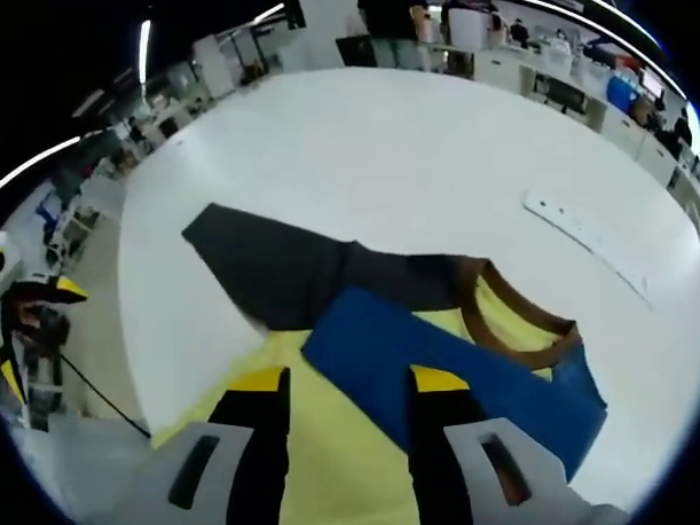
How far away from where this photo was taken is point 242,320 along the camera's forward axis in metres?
0.25

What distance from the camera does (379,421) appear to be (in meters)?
0.17

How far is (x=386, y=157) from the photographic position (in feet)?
1.22

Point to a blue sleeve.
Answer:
[443, 366]

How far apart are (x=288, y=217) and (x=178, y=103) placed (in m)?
5.73

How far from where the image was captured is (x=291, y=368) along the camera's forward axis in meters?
0.21

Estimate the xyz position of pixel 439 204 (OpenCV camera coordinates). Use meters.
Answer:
(0.114, -0.074, 0.291)

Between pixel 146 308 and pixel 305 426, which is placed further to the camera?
pixel 146 308

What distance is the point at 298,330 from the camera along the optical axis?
0.23 m

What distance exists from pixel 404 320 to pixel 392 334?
0.67 inches

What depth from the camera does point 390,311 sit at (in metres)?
0.22

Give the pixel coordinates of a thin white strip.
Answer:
(582, 234)

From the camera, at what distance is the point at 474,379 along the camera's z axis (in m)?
0.17

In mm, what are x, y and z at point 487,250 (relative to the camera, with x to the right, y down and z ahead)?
(153, -13, 240)

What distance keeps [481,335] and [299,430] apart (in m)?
0.18

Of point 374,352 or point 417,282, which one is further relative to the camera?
point 417,282

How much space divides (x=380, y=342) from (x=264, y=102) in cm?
102.3

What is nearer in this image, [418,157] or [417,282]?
[417,282]

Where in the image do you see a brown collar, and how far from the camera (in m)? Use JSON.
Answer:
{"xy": [519, 331], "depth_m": 0.178}

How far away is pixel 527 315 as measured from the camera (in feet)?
0.60
